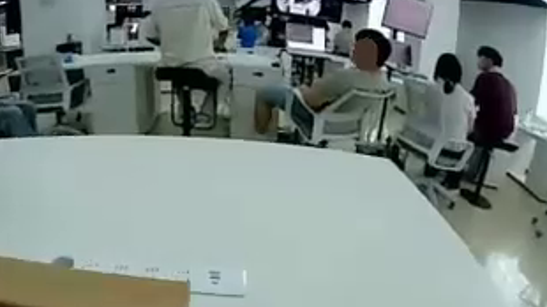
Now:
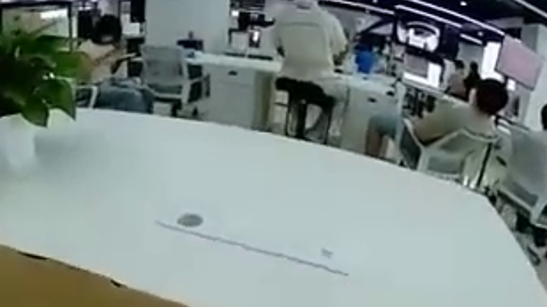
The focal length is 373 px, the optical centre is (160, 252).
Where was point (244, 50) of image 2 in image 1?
[124, 44]
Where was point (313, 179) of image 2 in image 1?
[198, 181]
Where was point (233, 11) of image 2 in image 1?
[110, 6]
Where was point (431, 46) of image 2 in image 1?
[313, 11]
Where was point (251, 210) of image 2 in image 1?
[131, 236]
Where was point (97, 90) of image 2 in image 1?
out of view
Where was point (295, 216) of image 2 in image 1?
[181, 232]
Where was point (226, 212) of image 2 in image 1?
[104, 244]
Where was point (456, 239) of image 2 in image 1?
[366, 217]
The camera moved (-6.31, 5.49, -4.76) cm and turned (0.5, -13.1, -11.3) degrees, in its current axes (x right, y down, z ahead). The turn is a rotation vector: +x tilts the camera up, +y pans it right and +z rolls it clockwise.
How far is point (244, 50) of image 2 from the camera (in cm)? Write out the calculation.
In image 1: (124, 44)
Lens distortion: too large to triangulate
Depth ~ 481.6 cm
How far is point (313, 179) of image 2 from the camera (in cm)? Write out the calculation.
In image 1: (198, 181)
Lens distortion: too large to triangulate
Depth ~ 73.6 cm
